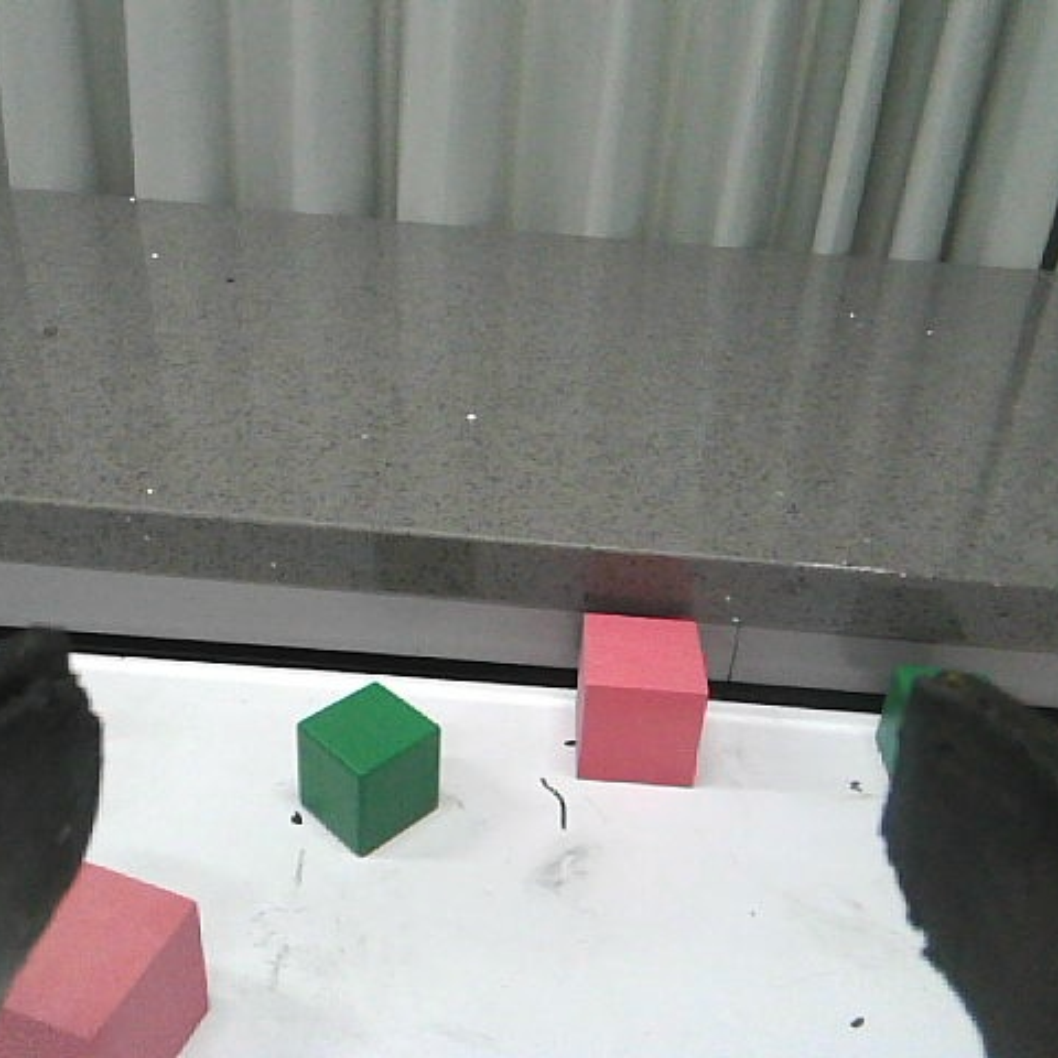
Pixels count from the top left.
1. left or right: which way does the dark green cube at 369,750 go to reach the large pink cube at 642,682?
right
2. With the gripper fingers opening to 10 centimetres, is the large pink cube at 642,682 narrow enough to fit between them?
yes
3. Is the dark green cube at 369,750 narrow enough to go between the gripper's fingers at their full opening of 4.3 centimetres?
no
